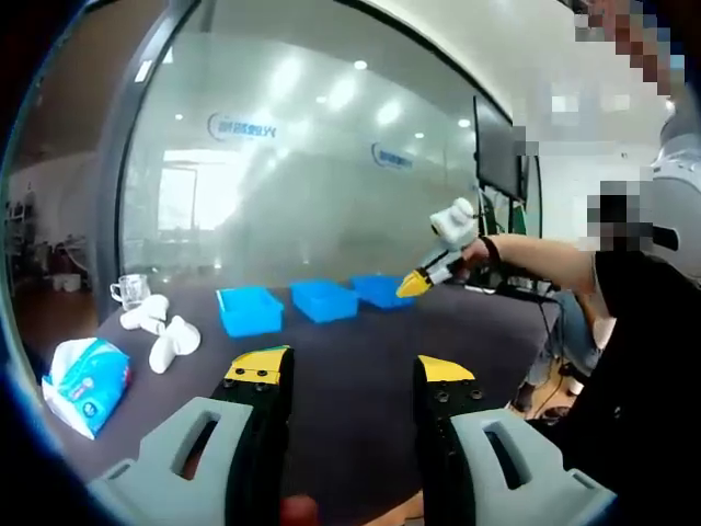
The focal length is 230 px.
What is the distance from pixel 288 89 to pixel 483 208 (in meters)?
0.917

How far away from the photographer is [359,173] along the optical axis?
2.910ft

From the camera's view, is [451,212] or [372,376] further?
[451,212]

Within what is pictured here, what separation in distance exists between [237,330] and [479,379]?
0.408 meters

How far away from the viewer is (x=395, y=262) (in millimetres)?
1054

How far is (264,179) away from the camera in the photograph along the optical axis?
68.5cm

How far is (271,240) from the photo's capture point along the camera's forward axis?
729mm

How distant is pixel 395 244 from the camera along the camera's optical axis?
1040 mm

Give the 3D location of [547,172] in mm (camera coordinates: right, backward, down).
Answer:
(2799, -2402, -1214)

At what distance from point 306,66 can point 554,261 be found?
3.281 feet

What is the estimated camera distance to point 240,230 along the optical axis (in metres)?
0.665

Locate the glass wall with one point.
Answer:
(246, 130)

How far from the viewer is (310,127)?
741 mm

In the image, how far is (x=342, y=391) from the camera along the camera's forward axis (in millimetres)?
259

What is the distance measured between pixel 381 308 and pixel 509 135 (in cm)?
112.8

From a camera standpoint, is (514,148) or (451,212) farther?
(514,148)

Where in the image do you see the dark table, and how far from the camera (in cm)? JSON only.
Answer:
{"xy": [362, 374], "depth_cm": 30.1}

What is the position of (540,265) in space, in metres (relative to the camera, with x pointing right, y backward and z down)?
(0.317, -0.309, 0.018)

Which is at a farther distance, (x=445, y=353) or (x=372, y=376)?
(x=445, y=353)
